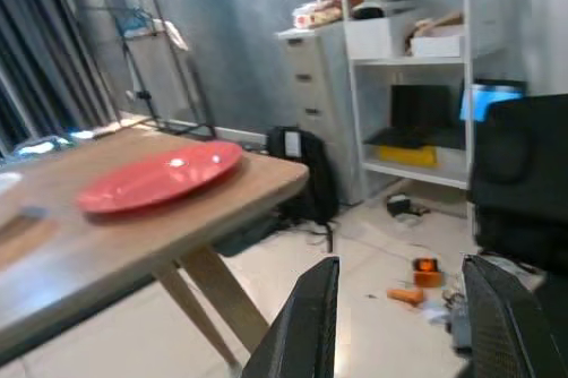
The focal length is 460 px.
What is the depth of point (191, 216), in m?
0.486
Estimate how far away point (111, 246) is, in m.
0.459
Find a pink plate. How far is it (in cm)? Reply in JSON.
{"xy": [160, 174], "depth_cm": 62.2}
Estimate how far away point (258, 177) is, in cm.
55.0
